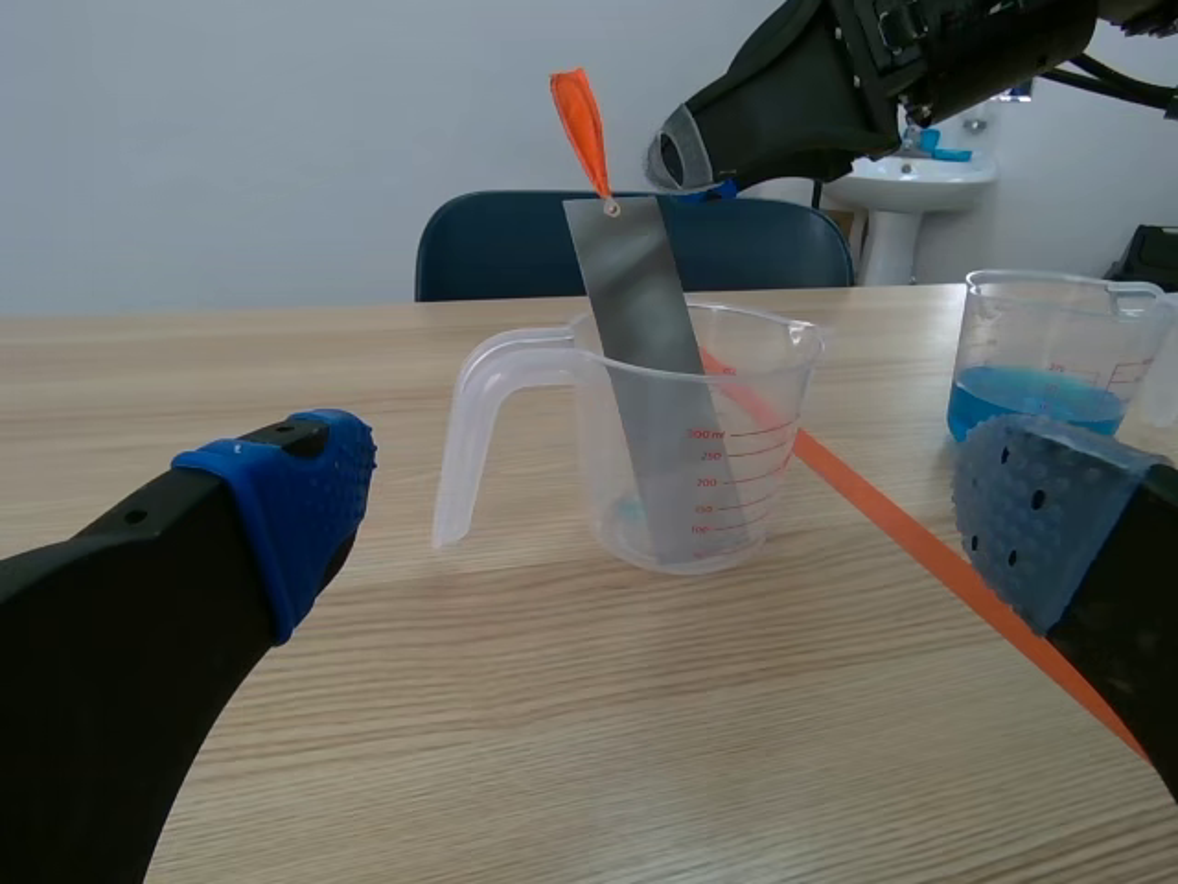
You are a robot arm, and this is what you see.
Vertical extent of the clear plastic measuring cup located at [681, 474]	87 millimeters
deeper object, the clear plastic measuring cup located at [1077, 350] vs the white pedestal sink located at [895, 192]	the white pedestal sink
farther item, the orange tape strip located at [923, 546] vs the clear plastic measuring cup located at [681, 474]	the orange tape strip
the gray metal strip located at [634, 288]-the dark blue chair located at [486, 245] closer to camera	the gray metal strip
